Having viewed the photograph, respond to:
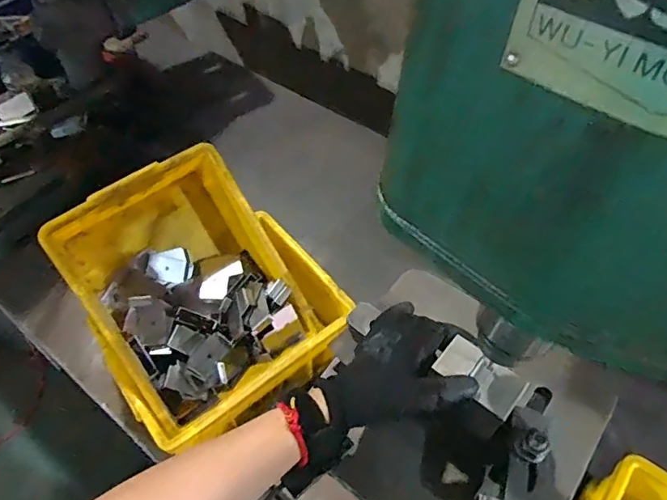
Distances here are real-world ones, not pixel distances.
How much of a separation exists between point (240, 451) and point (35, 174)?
2.781 ft

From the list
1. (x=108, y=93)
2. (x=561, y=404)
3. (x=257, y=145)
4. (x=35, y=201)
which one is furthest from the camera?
(x=257, y=145)

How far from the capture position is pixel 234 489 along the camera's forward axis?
374 mm

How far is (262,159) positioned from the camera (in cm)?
135.1

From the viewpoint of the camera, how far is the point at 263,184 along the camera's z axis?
4.585ft

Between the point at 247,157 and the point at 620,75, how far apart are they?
4.073 feet

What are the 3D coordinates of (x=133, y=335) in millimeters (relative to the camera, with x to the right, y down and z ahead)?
(-292, 124, 726)

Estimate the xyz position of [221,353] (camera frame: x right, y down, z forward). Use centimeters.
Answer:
(-16.9, 15.5, 75.2)

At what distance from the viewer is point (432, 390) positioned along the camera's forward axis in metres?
0.42

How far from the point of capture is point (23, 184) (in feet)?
3.19

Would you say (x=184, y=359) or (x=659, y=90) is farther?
(x=184, y=359)

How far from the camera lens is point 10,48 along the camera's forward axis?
1.07 m

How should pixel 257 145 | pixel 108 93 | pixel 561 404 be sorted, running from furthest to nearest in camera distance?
pixel 257 145, pixel 108 93, pixel 561 404

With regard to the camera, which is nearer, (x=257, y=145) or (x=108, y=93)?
(x=108, y=93)

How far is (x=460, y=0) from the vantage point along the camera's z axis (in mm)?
148

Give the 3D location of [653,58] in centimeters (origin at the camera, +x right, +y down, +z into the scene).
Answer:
(7.2, -4.3, 12.1)

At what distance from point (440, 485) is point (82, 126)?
1000 mm

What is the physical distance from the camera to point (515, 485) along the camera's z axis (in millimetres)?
439

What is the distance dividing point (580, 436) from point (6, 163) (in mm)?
1056

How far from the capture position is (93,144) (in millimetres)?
1081

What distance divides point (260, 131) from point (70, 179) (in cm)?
46.9

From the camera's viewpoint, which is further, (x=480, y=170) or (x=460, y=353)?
(x=460, y=353)

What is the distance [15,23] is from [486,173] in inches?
48.43
